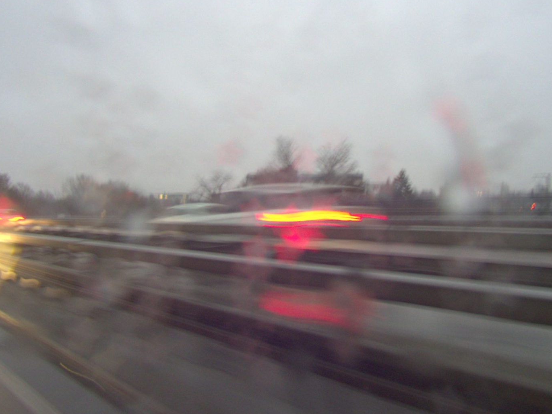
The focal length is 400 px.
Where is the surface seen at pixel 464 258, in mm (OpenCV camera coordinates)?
(1807, 478, 3818)

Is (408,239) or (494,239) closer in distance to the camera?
(494,239)

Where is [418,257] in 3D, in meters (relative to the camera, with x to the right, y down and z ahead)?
(1.48, 0.51, 4.15)

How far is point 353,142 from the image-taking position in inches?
268

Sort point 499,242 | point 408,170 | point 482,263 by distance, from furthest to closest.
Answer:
1. point 408,170
2. point 482,263
3. point 499,242

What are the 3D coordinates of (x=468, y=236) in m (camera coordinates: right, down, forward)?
(1.63, 0.24, 3.38)

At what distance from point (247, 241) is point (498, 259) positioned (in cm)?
533

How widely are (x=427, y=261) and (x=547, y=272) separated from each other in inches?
41.3

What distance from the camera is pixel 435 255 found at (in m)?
4.03

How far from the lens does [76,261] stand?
925 cm

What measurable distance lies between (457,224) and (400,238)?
0.55 metres

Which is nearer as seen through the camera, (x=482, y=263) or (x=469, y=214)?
(x=469, y=214)

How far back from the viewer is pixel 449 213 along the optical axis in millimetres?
3587

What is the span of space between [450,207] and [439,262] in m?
0.67

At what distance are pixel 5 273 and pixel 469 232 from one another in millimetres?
9289

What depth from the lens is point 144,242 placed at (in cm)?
788

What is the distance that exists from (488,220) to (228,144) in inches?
87.4

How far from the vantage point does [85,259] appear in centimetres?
893

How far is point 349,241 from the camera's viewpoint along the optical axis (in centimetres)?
445

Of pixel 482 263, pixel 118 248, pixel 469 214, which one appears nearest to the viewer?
pixel 469 214

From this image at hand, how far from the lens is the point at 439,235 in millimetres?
3535

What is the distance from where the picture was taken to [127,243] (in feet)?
25.9
